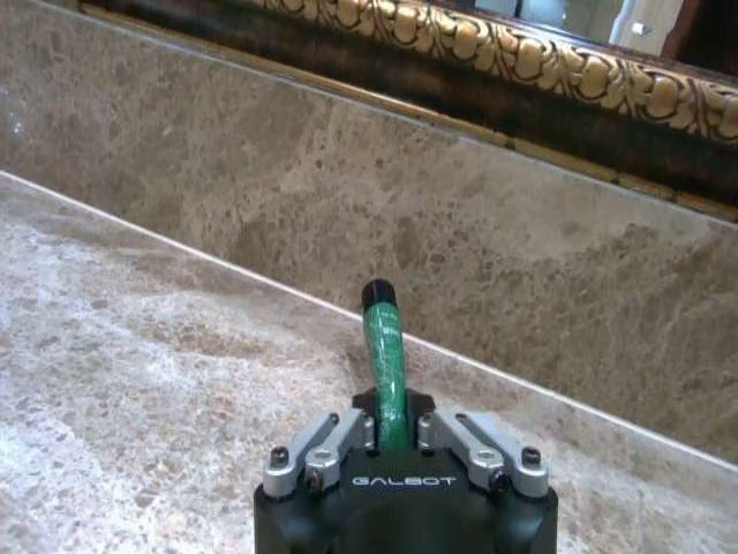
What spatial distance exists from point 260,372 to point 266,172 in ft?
0.424

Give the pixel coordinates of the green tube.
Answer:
(385, 364)

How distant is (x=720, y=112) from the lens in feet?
0.696

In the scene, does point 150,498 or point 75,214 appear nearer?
point 150,498

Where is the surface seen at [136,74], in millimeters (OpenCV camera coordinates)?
(-193, -129, 306)

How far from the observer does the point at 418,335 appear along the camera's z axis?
0.299 m

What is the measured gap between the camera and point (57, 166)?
1.122ft

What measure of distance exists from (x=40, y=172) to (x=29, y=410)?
0.260 m

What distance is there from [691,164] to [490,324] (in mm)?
143

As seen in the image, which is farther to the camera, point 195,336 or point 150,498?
point 195,336

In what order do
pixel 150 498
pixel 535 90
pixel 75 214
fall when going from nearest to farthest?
pixel 150 498 < pixel 535 90 < pixel 75 214

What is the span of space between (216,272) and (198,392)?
0.118m

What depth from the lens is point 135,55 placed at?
0.302m

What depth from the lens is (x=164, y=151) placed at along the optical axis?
315mm

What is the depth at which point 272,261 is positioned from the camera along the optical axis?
314mm

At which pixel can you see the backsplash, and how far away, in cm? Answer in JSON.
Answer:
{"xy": [486, 244], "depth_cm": 27.2}

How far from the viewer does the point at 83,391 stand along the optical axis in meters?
0.188

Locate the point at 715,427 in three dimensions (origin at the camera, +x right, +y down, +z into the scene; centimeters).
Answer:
(24.3, 7.6, 26.3)

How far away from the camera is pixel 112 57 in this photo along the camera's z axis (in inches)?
12.09
